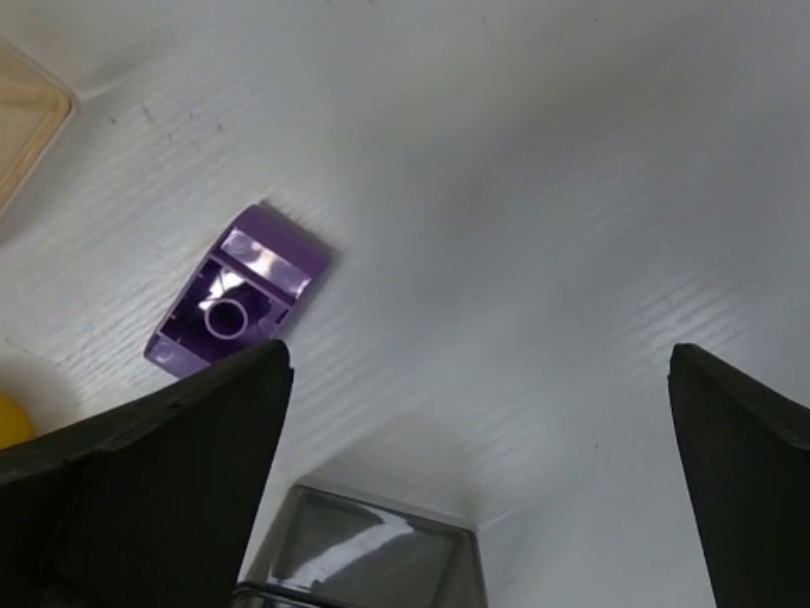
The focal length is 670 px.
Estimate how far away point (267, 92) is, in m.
0.215
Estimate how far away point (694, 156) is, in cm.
23.1
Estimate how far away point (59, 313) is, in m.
0.222
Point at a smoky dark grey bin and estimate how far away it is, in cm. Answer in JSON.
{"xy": [361, 591], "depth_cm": 19.7}
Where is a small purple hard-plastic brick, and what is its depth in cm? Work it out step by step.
Pixel: (264, 266)
Edge pixels: (194, 271), (279, 334)
Span in pixels = √((279 - 194)² + (334 - 271)²) = 106 px
Physical span ≈ 3.3 cm
Depth = focal length × physical span / span in pixels = 670 × 3.3 / 106 = 20.9 cm
